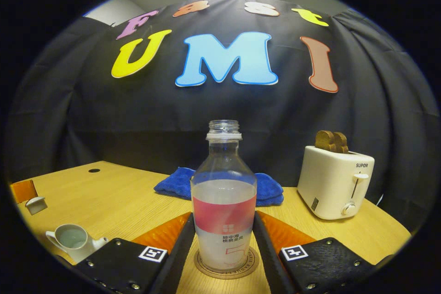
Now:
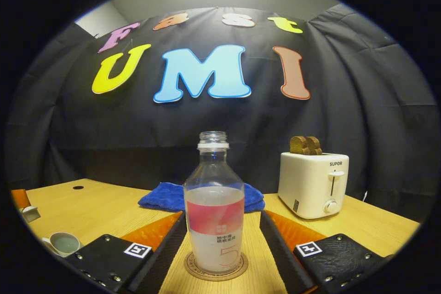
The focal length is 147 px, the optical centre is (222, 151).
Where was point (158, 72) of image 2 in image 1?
[180, 57]
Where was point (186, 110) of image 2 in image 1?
[209, 95]
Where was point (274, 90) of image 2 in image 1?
[302, 80]
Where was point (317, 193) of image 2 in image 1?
[338, 194]
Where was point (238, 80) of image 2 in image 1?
[265, 67]
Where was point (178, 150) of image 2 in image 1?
[199, 134]
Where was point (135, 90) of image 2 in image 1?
[156, 74]
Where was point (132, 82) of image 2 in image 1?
[153, 66]
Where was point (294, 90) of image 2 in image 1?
[322, 82]
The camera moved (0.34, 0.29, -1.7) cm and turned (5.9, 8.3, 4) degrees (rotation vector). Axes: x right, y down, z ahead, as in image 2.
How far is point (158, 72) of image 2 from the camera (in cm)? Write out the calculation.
Match in image 1: (180, 57)
Lens distortion: too large to triangulate
Estimated depth: about 44.3 cm
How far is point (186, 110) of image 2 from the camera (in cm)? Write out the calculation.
Match in image 1: (209, 95)
Lens distortion: too large to triangulate
Estimated depth: about 45.4 cm
